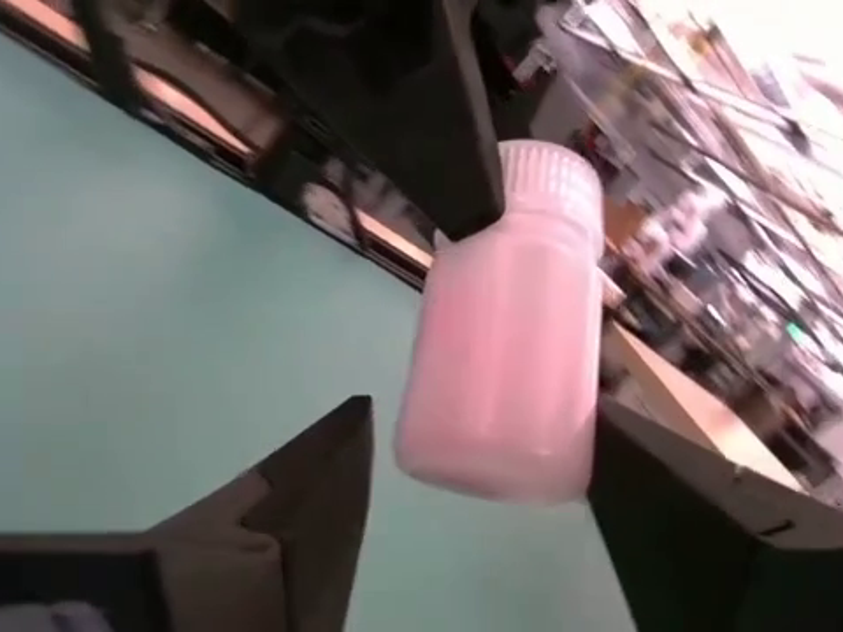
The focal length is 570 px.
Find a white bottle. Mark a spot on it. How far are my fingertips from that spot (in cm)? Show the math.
Where the fingertips would meet: at (474, 415), depth ~ 10.9 cm
White bottle: at (496, 430), depth ~ 9.4 cm
Forward = object depth - fingertip depth = 9.4 - 10.9 = -1.5 cm
Right of the fingertips ~ 0.2 cm
Down from the fingertips ~ 0.0 cm
Straight-line distance = sqrt(forward**2 + right**2 + down**2) = sqrt((-1.5)**2 + 0.2**2 + 0.0**2) = 1.5 cm
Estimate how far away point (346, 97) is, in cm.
12.1
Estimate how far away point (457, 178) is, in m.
0.108
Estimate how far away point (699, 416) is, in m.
0.340
